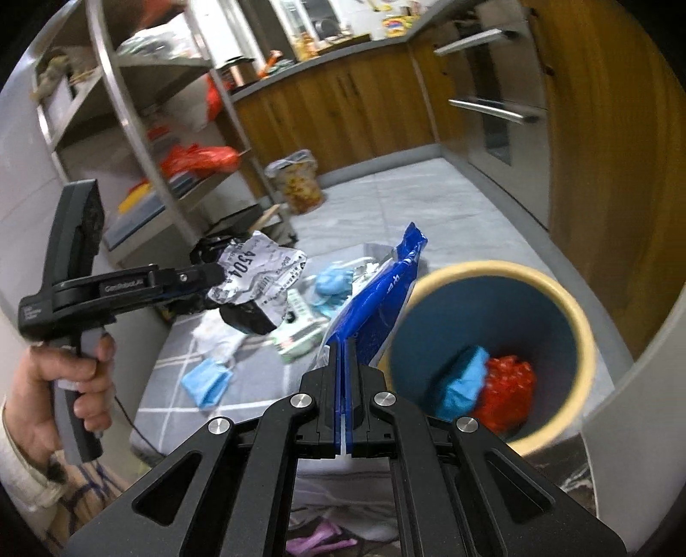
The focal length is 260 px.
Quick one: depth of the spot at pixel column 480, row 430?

Approximately 61 mm.

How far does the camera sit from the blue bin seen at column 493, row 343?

Approximately 372 mm.

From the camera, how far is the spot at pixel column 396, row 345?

Approximately 317 mm.

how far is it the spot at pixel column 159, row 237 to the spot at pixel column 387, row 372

Approximately 968 mm.

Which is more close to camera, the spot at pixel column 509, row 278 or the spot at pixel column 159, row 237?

The spot at pixel column 509, row 278.

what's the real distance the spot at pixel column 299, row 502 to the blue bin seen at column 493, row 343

Approximately 440 mm.

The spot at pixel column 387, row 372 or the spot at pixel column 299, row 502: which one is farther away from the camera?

The spot at pixel column 299, row 502.

